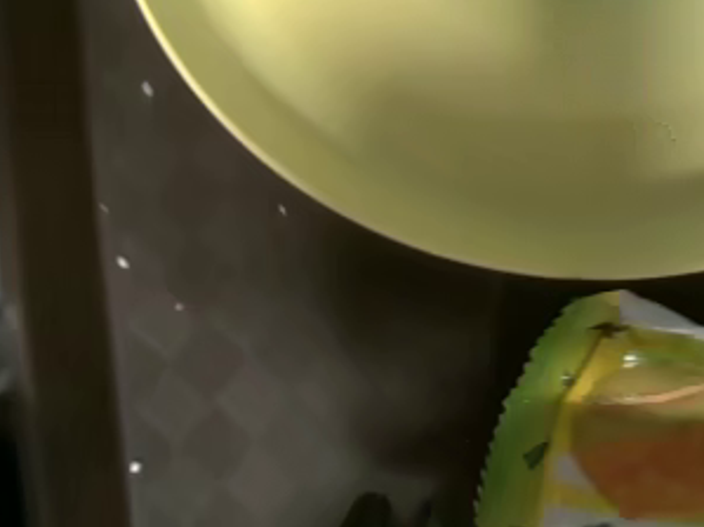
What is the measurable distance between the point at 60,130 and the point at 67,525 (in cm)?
8.4

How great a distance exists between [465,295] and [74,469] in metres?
0.090

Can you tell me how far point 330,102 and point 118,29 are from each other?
54 millimetres

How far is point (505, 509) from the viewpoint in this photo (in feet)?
0.465

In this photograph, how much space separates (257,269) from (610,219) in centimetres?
7.2

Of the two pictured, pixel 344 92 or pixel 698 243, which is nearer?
pixel 698 243

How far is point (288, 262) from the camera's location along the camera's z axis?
162 mm

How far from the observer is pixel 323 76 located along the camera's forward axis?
6.06 inches

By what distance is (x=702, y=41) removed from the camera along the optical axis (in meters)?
0.142

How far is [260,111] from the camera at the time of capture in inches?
5.72

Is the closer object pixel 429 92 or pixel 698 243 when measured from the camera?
pixel 698 243

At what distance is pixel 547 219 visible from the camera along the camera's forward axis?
0.463 ft

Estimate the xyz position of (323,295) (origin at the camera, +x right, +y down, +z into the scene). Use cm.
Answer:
(-0.6, 0.7, 16.0)

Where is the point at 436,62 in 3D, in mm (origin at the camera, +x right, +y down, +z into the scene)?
(17, -40, 153)

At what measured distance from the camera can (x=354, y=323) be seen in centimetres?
15.9

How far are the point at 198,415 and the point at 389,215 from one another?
0.205 ft

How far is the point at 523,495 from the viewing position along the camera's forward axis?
0.141 meters

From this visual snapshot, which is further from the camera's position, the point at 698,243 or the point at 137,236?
the point at 137,236

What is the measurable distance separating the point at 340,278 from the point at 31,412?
7.0 centimetres

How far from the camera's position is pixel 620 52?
145 millimetres

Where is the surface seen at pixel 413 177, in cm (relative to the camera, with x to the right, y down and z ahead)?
(1.2, -1.6, 14.7)
